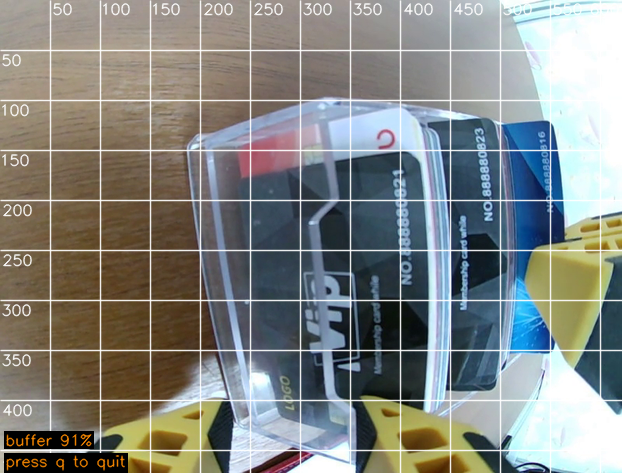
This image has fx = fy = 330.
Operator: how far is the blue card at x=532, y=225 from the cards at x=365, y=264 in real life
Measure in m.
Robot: 0.074
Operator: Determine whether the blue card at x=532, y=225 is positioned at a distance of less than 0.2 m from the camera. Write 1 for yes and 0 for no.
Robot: 1
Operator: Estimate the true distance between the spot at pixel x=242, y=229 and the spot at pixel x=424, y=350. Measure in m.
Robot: 0.058
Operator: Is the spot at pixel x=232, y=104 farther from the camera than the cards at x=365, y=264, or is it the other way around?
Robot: spot at pixel x=232, y=104
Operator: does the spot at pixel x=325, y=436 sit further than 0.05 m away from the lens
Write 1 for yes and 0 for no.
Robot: 1
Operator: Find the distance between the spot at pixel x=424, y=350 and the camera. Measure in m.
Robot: 0.070
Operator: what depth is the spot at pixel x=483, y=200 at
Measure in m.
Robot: 0.081
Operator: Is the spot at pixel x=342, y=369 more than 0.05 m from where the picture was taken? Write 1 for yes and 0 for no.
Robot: 1
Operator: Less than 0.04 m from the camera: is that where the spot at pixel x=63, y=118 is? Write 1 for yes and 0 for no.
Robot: 0
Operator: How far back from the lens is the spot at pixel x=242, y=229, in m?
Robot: 0.091
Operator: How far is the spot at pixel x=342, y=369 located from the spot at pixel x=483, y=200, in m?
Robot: 0.061
